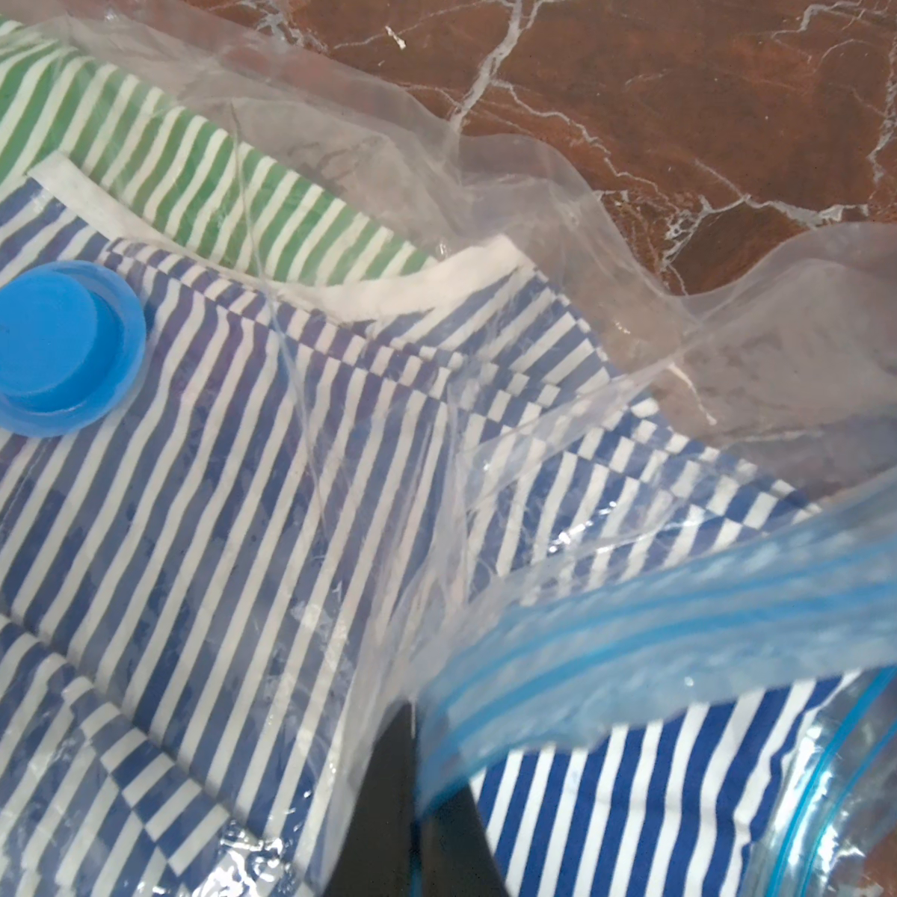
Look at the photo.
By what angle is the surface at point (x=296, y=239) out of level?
2 degrees
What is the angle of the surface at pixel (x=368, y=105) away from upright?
90 degrees
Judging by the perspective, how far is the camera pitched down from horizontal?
78 degrees
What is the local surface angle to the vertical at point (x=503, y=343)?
86 degrees
